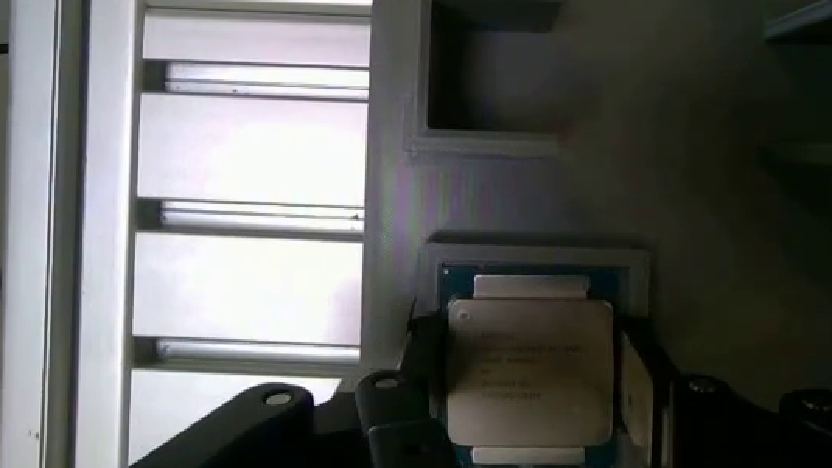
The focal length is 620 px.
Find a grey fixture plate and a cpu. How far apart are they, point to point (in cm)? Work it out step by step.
Grey fixture plate: pixel (683, 129), depth ≈ 16.6 cm
Cpu: pixel (531, 386), depth ≈ 15.5 cm
Offset in the image plane ≈ 7.8 cm
Depth offset = 16.6 − 15.5 = 1.1 cm
Straight-line distance = √(offset in the image plane² + depth offset²) = √(7.8² + 1.1²) = 7.9 cm
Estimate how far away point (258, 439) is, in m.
0.092
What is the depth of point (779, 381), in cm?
16.8
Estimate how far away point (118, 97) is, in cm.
17.3
